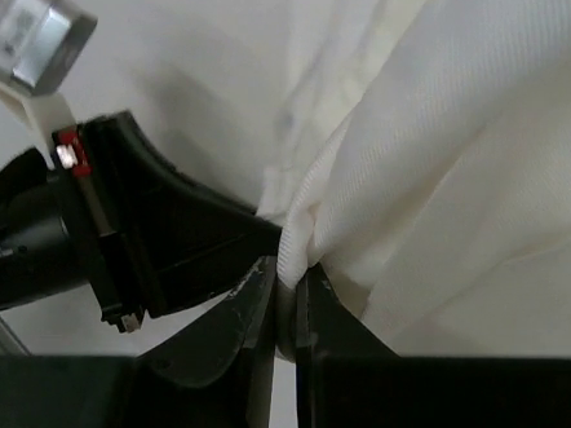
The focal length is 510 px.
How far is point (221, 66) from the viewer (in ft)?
1.04

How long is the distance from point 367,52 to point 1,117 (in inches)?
13.59

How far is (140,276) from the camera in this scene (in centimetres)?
24.6

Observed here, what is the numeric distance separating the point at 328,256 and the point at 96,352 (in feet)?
1.08

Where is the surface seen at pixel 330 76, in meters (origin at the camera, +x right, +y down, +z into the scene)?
(0.024, -0.075, 0.275)

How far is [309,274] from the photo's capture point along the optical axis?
0.420ft

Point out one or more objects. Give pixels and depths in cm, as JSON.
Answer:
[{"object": "clothing", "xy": [543, 133], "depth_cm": 18.6}]

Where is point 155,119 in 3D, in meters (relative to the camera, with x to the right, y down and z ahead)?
(-0.089, -0.065, 0.352)

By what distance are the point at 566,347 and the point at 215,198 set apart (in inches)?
7.01

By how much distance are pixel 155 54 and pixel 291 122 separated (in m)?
0.12

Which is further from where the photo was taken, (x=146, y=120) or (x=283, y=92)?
(x=146, y=120)

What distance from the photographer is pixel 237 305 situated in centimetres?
10.5

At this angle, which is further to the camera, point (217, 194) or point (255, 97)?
point (255, 97)

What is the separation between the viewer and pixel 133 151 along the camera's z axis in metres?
0.24

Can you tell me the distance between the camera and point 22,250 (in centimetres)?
24.7

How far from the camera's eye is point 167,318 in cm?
36.4

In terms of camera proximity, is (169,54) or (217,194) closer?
(217,194)

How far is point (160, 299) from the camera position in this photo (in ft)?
0.83
